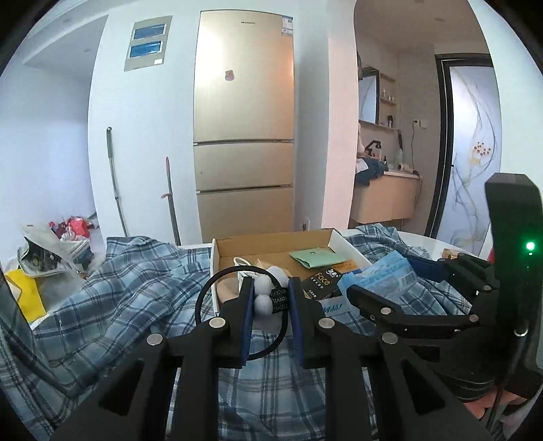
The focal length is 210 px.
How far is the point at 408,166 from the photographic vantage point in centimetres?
163.7

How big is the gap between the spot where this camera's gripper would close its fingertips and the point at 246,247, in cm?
25.8

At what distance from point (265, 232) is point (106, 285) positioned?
98.4cm

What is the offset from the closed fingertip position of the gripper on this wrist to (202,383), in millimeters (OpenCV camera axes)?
(-19, 9, -86)

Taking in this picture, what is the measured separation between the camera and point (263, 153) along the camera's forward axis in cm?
101.2

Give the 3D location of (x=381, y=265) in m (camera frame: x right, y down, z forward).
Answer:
(0.103, 0.034, 0.174)

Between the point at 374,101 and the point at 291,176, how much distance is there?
138.2cm

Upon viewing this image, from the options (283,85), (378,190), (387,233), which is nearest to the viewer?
(387,233)

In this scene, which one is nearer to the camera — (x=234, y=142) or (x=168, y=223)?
(x=234, y=142)

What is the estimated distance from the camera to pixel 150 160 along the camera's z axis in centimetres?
127.0

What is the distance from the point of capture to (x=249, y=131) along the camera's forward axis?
95.1cm

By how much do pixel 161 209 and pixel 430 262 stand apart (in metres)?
1.62

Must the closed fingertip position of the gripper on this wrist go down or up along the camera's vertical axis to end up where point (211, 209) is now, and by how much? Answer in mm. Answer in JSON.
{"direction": "up", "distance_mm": 133}

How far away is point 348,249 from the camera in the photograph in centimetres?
36.4

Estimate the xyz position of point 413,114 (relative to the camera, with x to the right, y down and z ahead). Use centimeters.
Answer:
(144.5, -116.7, 151.2)

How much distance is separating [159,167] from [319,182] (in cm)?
113.9

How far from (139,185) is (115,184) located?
22.0 centimetres

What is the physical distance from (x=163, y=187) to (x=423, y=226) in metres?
2.34

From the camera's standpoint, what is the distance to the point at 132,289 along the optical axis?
0.25 metres

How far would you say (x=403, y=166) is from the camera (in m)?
1.64

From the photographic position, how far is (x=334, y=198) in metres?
1.33

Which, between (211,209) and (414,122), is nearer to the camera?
(211,209)

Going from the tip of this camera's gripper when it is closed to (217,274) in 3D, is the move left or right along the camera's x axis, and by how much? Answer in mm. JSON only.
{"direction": "left", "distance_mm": 41}

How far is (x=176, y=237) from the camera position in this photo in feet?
4.00

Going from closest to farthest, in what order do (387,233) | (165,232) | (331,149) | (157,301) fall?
(157,301) → (387,233) → (331,149) → (165,232)

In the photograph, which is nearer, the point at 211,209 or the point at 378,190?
the point at 211,209

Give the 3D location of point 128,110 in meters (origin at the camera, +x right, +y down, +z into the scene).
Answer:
(-1.037, -0.857, 1.065)
